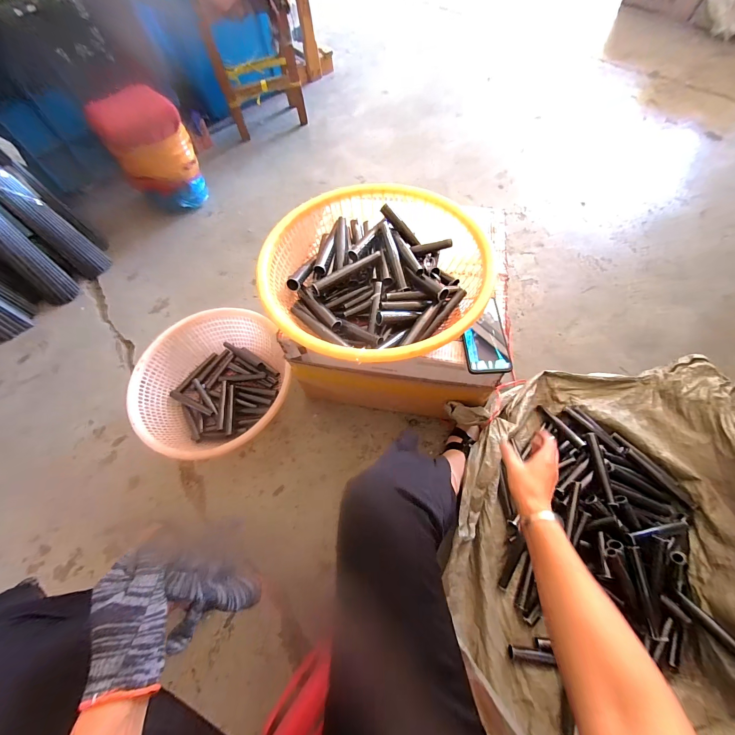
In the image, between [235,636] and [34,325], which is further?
[34,325]

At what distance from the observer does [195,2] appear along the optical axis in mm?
1095

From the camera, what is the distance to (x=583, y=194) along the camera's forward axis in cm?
119.0

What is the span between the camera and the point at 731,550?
0.610m

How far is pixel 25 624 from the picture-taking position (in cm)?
34.9

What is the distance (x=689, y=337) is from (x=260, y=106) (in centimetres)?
190.1

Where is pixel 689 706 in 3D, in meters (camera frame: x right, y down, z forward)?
(0.533, 0.560, 0.526)

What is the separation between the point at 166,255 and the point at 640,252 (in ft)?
5.396

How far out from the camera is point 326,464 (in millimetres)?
832

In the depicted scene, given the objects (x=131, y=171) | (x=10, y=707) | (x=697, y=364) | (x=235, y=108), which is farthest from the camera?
(x=235, y=108)

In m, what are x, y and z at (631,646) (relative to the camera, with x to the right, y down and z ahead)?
(0.250, 0.264, 0.300)

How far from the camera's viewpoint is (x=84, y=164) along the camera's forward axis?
4.481 feet

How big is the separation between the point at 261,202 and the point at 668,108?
1.786 meters

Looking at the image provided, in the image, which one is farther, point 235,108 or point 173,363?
point 235,108

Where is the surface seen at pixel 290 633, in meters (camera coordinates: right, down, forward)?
(-0.163, 0.563, 0.673)

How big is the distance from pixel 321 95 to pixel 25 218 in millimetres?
1385

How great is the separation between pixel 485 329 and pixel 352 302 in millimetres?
262

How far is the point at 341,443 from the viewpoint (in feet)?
2.780

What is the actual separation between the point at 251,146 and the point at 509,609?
188.5cm

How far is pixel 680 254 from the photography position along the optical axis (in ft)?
3.291

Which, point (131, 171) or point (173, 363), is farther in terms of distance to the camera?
point (131, 171)

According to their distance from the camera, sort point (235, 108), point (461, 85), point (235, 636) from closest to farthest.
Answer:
point (235, 636) → point (235, 108) → point (461, 85)

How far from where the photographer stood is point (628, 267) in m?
1.017
